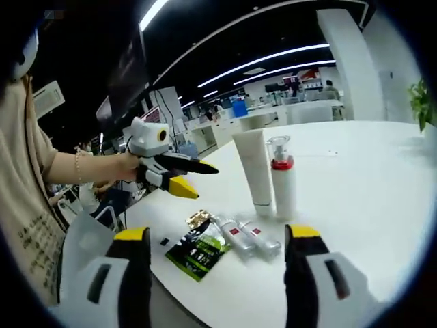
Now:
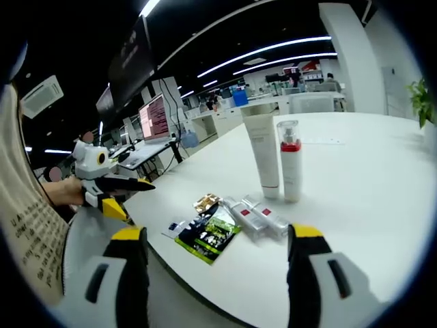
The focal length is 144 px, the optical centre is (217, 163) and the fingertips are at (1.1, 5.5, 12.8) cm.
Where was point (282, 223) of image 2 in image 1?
[271, 243]
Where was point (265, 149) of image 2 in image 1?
[255, 167]
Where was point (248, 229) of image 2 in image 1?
[237, 248]
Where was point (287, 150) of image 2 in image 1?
[277, 168]
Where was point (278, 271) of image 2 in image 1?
[267, 291]
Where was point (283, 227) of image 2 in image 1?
[272, 247]
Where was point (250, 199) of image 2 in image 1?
[240, 217]
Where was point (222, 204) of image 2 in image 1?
[214, 221]
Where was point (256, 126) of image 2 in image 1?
[245, 144]
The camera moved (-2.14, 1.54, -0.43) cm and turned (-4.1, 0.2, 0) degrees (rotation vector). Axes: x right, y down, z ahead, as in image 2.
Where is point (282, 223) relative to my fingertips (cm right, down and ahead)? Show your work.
Match in image 1: (271, 243)
Lens distortion: too large to triangulate
Depth by eye ≈ 20.1 cm
Right of the camera ≈ 10.6 cm
Down from the camera ≈ 9.7 cm
Offset = (right, down, depth) - fingertips = (10.6, 9.7, 20.1) - (1.1, 5.5, 12.8) = (9.5, 4.2, 7.3) cm
Would the fingertips close on that exact spot? no
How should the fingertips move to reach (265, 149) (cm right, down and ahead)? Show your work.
Match in image 1: (255, 167)
Lens distortion: small
Without the rotation = (255, 167) rotated by (4.1, -0.2, 0) degrees = (254, 157)
Disparity in x = 254 - 265 = -11 px
Pixels from centre = 254 - 217 = 37 px
Depth = (focal length * move right - pixels from centre * move ahead) / disparity = (144 * (-2.14) - 37 * (-0.43)) / (-11) = (-308.16 - (-15.91)) / (-11) = -292.25 / (-11) = 26.6 cm
Right of the camera ≈ 9.3 cm
Down from the camera ≈ -2.6 cm
Offset = (right, down, depth) - fingertips = (9.3, -2.6, 26.6) - (1.1, 5.5, 12.8) = (8.2, -8.1, 13.8) cm
Would the fingertips close on that exact spot? no
